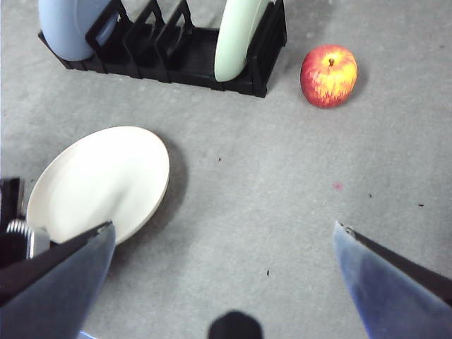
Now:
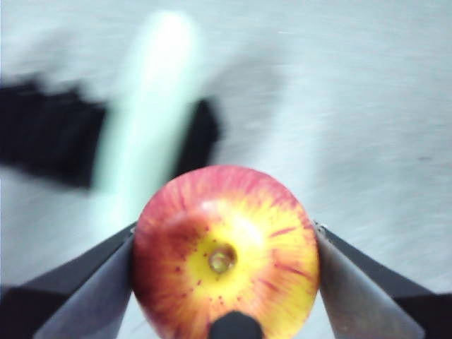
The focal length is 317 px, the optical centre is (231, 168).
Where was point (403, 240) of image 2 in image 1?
[421, 96]
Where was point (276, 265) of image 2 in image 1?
out of view
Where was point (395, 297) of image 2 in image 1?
on the gripper
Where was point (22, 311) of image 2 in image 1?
on the gripper
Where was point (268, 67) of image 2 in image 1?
out of view
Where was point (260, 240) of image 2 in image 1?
out of view
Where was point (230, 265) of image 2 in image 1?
out of view
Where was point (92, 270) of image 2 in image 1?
on the gripper
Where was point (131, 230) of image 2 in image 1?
on the gripper
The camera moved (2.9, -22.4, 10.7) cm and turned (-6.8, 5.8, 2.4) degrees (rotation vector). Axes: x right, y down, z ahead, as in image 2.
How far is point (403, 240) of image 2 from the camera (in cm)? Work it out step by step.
In image 1: (421, 96)
Lens distortion: small
Corrected for the turn = (421, 96) rotated by (6.8, -5.8, -2.4) degrees = (382, 53)
Disparity in y = 53 − 240 = -187 px
Pixels from centre = 53 − 168 = -115 px
Depth = (focal length × move down − pixels from centre × move ahead) / disparity = (317 × (-22.4) − (-115) × 10.7) / (-187) = (-7100.8 − (-1230.5)) / (-187) = -5870.3 / (-187) = 31.4 cm
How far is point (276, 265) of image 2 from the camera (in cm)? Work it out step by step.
In image 1: out of view, so can't triangulate
Depth by eye ≈ 10.0 cm
